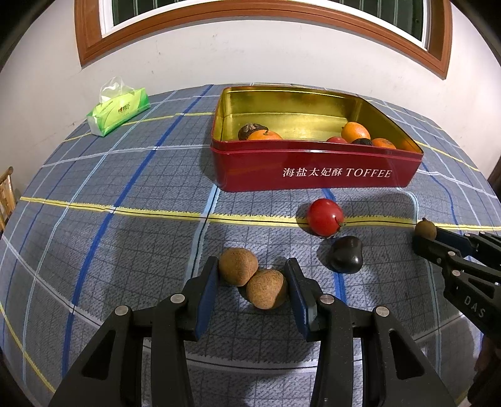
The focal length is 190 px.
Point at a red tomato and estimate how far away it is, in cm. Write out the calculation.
Location: (325, 217)
Edges: (310, 203), (338, 231)
Span in pixels = √((338 - 310)² + (231 - 203)²) = 40 px
Physical span ≈ 2.9 cm
Distance = focal length · physical span / span in pixels = 190 · 2.9 / 40 = 13.8 cm
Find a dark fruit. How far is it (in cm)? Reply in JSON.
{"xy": [346, 254], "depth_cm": 11.4}
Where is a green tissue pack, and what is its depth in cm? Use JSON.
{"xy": [117, 111], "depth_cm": 28.0}
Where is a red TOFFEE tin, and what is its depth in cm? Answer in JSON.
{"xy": [313, 169], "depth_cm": 15.8}
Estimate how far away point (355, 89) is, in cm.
51.8
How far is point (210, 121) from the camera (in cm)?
27.4
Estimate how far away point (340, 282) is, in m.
0.119
